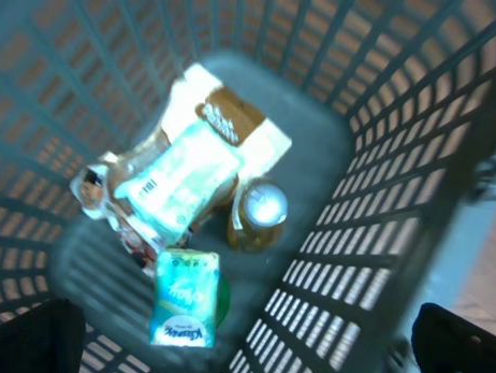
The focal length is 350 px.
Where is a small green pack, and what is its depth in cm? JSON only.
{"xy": [187, 312], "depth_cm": 27.6}
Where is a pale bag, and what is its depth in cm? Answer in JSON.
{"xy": [173, 184], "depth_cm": 35.8}
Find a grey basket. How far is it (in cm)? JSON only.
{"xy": [405, 161], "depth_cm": 27.4}
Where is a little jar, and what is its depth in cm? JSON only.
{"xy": [260, 210], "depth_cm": 24.8}
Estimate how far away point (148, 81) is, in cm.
37.0
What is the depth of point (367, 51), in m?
0.328
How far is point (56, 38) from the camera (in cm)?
23.7
